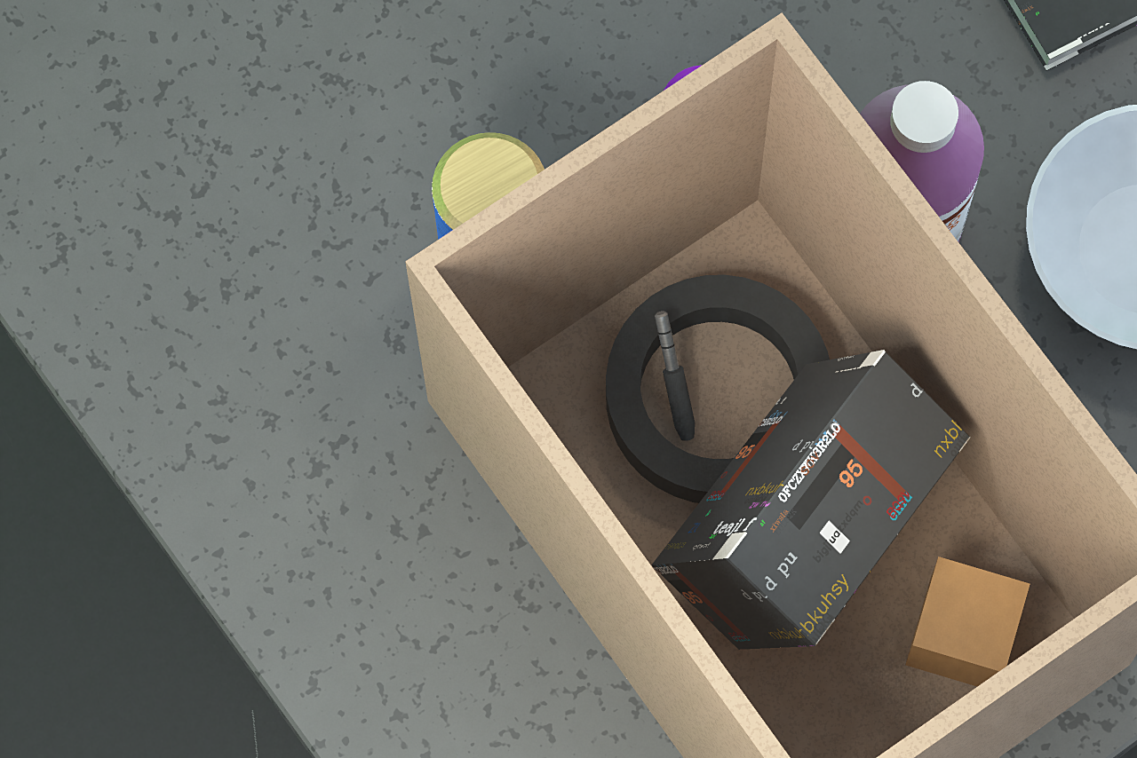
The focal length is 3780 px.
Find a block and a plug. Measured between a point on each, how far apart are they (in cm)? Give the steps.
Block: at (966, 622), depth: about 175.8 cm
Plug: at (675, 381), depth: about 181.1 cm
Offset in the image plane: about 17.5 cm
Depth offset = 181.1 - 175.8 = 5.3 cm
Straight-line distance = sqrt(offset in the image plane^2 + depth offset^2) = sqrt(17.5^2 + 5.3^2) = 18.3 cm
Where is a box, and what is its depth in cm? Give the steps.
Pixel: (811, 501)
Edges: (716, 627), (910, 375)
Apparent span = sqrt((910 - 716)^2 + (627 - 375)^2) = 318 px
Real span: about 14.7 cm
Depth = focal length * real span / apparent span = 3780 * 14.7 / 318 = 174.7 cm
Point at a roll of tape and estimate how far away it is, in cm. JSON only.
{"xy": [684, 313], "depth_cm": 182.3}
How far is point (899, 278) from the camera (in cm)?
171.4
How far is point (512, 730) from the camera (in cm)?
179.4
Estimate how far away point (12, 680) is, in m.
2.48
